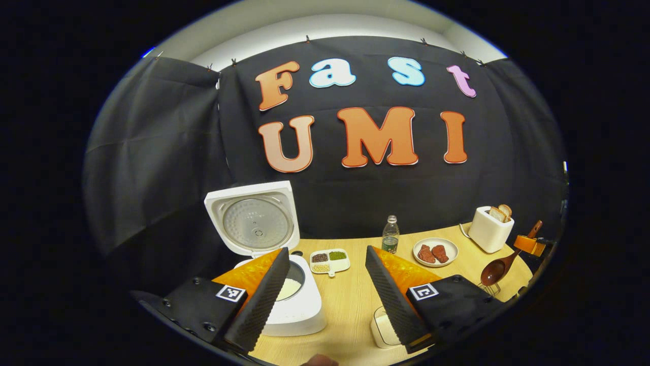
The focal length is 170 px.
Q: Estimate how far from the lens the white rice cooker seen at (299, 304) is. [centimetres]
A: 25.6cm or so.
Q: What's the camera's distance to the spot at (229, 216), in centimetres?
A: Its depth is about 38.4cm.
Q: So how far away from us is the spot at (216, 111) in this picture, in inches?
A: 31.7in from the camera.
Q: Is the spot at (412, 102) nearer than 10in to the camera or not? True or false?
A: false
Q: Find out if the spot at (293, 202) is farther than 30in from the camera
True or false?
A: false
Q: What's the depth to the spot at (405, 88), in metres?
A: Approximately 0.562m.
